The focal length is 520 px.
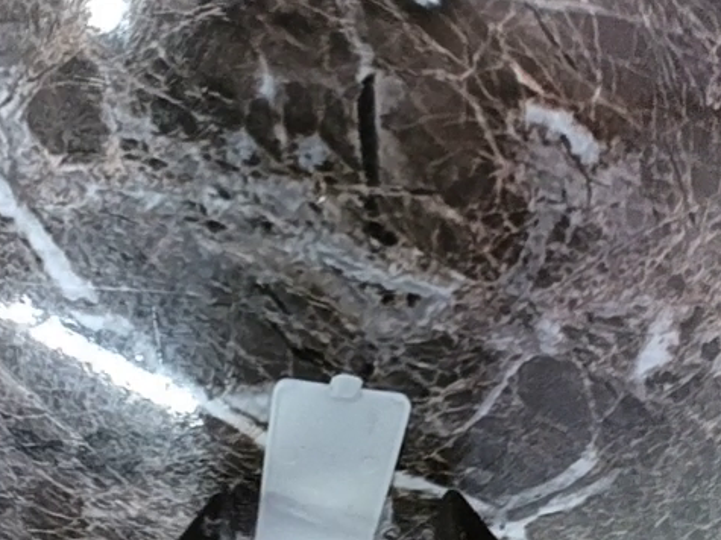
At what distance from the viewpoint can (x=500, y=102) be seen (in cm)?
7.6

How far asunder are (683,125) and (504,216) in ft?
0.127

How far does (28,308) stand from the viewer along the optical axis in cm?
8.1

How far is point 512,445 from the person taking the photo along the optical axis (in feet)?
0.308

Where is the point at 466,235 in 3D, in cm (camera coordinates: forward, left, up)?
(8.2, -1.7, 0.5)

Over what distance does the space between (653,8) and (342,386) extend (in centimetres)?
8.6

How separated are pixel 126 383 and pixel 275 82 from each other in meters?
0.059

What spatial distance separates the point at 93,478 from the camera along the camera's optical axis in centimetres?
9.2

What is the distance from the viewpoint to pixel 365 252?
8.2cm

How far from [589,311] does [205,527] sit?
0.076m

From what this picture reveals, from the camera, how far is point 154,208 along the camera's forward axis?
0.078 meters

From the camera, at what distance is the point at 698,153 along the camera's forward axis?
8.0 centimetres

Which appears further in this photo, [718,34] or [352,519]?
[352,519]

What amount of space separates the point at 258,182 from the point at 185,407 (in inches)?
1.68

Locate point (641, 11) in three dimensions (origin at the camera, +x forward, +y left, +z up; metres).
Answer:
(0.072, -0.049, 0.043)

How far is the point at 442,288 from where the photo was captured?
0.276 ft

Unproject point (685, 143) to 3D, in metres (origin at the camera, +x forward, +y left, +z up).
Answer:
(0.079, -0.059, 0.022)

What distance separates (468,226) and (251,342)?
0.040m

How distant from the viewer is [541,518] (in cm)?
10.0

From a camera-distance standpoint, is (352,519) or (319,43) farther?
(352,519)
